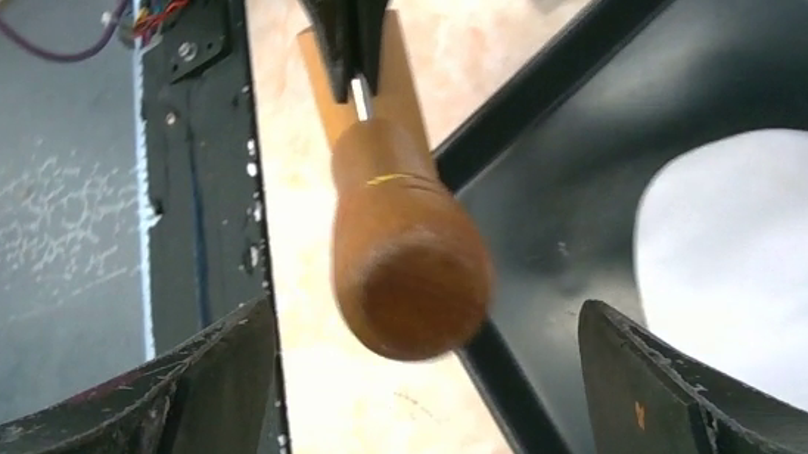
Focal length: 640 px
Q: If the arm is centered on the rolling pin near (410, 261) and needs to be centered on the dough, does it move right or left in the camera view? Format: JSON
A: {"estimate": "right"}
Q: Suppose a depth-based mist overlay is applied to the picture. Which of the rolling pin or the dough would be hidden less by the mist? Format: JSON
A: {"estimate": "the rolling pin"}
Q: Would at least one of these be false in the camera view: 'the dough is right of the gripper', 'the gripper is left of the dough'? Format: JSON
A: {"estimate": "no"}
